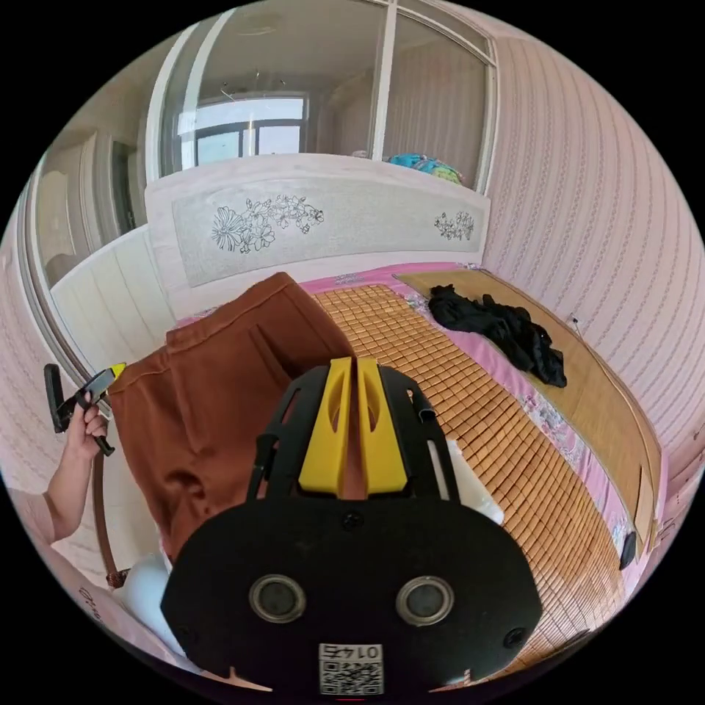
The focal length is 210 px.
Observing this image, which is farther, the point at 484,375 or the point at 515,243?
the point at 515,243

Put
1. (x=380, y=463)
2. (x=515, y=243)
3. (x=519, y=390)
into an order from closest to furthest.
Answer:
(x=380, y=463)
(x=519, y=390)
(x=515, y=243)

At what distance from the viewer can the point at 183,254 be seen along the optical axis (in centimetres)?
50.1

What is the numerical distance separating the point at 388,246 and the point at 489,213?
2.767 ft

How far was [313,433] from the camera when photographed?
0.243 feet

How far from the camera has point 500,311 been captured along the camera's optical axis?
591 mm

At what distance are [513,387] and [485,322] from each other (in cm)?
23.2

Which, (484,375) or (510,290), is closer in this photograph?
(484,375)

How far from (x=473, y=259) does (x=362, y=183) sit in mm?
886

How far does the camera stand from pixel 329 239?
719 mm

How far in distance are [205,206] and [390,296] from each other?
0.696m

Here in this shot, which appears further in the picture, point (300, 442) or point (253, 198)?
point (253, 198)

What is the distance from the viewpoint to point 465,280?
876mm

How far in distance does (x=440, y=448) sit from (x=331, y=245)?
828mm

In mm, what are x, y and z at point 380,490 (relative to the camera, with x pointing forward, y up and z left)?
(56, -41, -10)

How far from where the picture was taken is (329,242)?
72.7 centimetres

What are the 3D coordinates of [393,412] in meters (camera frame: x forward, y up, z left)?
(0.082, -0.022, -0.018)

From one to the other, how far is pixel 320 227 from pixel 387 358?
0.564 m

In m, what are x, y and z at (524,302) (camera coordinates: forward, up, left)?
(0.811, 0.291, -0.901)

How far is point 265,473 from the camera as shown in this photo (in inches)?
2.41

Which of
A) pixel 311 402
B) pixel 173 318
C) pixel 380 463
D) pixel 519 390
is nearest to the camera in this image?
pixel 380 463

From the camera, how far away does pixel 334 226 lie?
0.699m

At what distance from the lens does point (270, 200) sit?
545 millimetres
